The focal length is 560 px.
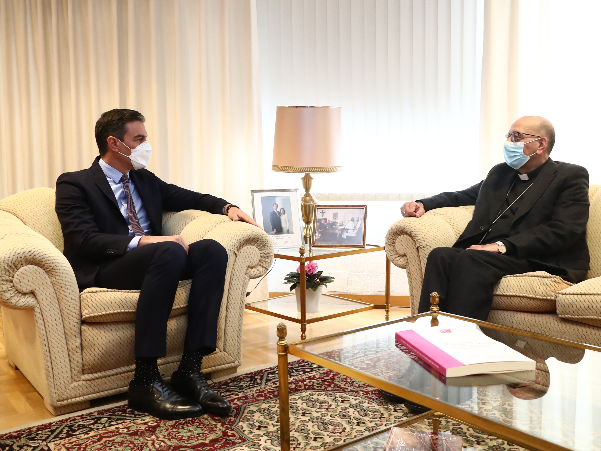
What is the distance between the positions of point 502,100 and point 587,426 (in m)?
2.63

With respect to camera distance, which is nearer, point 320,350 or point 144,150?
point 320,350

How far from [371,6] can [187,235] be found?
85.6 inches

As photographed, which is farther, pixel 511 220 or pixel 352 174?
pixel 352 174

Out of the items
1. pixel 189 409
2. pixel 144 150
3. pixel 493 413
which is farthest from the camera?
pixel 144 150

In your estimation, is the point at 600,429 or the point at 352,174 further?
the point at 352,174

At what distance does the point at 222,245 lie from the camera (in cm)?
237

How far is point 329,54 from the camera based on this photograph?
3.87 meters

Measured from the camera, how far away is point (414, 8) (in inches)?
146

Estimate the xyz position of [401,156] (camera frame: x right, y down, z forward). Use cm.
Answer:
(69, -48, 384)

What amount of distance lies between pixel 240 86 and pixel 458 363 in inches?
116

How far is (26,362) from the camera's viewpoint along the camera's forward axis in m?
2.33

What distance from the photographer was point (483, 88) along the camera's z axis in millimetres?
3477

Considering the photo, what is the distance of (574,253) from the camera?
7.98ft

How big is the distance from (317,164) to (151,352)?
4.77ft

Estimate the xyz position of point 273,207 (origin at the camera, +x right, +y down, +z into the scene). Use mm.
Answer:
(-160, -104, 3301)

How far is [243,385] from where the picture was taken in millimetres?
2359

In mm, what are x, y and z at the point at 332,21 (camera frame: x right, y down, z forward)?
(222, -1400, 3846)

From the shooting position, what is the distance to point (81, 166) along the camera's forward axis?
4009 millimetres

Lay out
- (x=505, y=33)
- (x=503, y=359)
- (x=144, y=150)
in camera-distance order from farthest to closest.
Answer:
1. (x=505, y=33)
2. (x=144, y=150)
3. (x=503, y=359)

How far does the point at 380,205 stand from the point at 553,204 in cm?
160

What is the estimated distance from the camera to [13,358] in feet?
8.45

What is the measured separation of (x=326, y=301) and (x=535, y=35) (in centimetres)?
205
